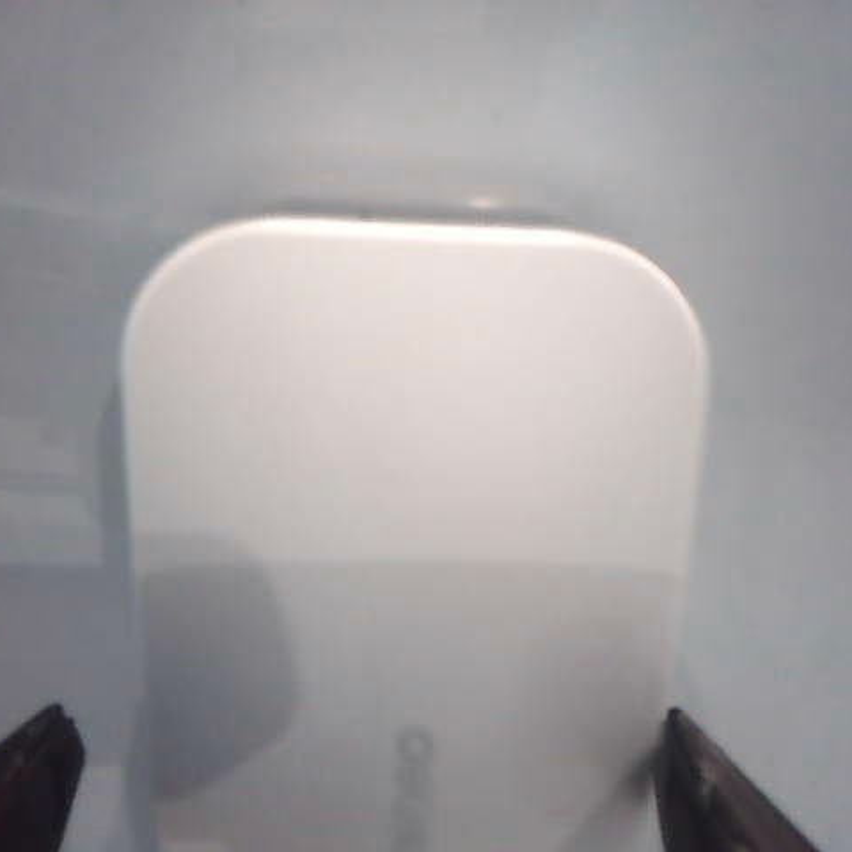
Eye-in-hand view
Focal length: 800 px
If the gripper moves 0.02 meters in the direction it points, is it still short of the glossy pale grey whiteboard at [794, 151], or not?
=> Yes.
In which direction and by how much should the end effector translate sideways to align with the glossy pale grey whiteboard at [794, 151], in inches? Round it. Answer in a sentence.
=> The left/right displacement of the glossy pale grey whiteboard at [794, 151] relative to the tool tip is 2 inches to the right.
